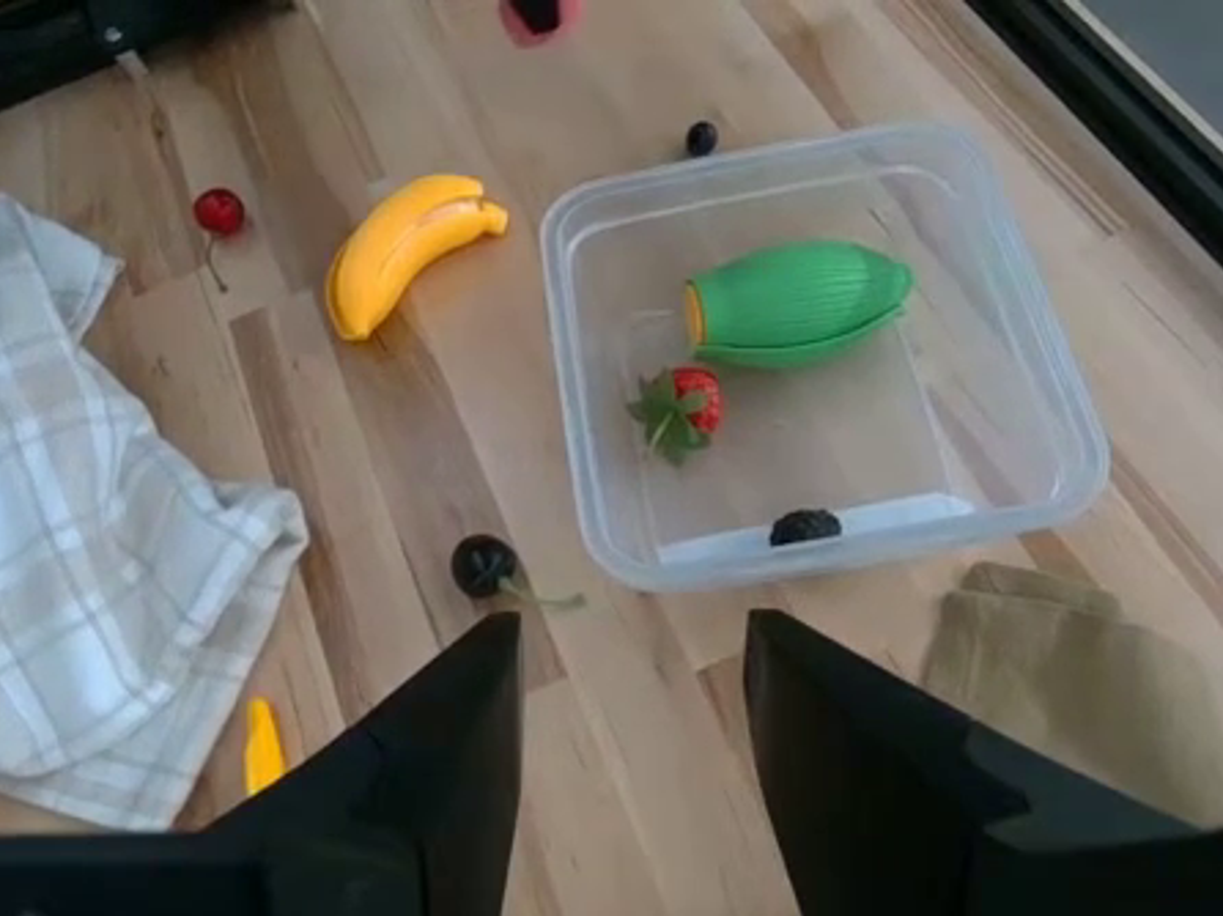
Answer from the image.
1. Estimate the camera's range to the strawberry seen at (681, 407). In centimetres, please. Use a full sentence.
In camera coordinates, the strawberry seen at (681, 407) has a depth of 34.3 cm.
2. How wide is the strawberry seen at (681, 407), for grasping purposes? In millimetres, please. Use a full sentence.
For the strawberry seen at (681, 407), the width is 32 mm.
